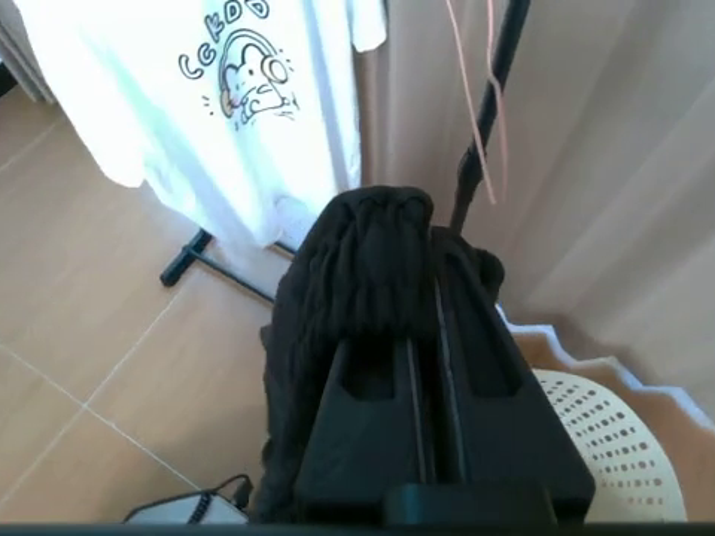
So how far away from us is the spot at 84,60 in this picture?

I'd estimate 60.1 cm.

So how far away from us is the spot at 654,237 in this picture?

I'd estimate 82.9 cm.

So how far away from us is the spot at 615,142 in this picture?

I'd estimate 72.5 cm.

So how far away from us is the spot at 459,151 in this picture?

I'd estimate 96.5 cm.

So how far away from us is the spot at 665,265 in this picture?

I'd estimate 85.6 cm.

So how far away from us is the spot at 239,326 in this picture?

I'd estimate 141.6 cm.

